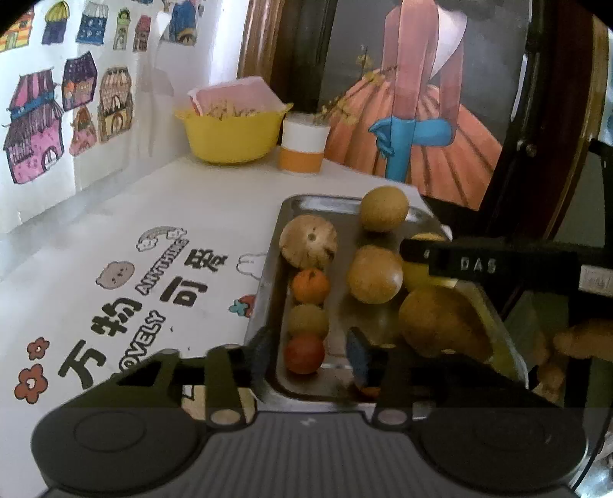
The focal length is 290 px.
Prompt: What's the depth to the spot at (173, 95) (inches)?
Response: 16.0

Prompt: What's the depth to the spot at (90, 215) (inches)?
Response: 10.8

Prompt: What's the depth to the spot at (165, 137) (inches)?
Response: 16.8

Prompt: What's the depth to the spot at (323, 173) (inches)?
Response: 20.1

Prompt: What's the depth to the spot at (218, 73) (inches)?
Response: 19.8

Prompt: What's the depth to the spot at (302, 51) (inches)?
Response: 24.6

